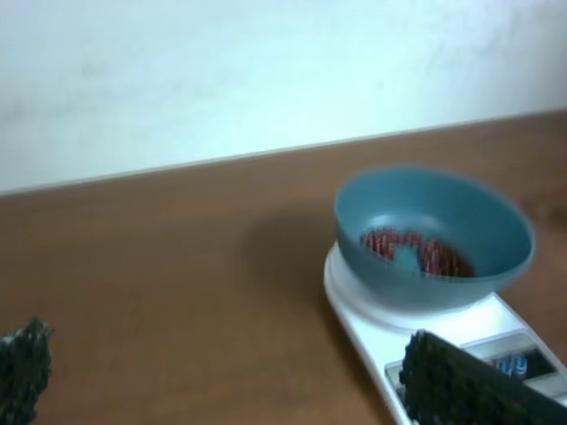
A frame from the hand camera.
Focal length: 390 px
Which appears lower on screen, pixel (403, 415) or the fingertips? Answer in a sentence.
Pixel (403, 415) is lower in the shot.
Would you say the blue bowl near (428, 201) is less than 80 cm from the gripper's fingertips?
Yes
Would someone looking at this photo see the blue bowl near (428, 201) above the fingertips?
Yes.
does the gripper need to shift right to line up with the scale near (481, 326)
Yes
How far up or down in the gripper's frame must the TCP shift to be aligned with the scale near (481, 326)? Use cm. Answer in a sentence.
For the arm to point straight at the scale near (481, 326), its up/down shift in the gripper's own frame is 17.3 cm down.
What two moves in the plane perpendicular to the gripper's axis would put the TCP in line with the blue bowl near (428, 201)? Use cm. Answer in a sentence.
Aligning the claw with the blue bowl near (428, 201) in the tool frame takes 21.3 cm to the right and 10.0 cm down.
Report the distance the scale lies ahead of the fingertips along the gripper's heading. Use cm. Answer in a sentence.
Projected onto the approach axis, the distance from the fingertips to the scale comes to 19.6 cm.
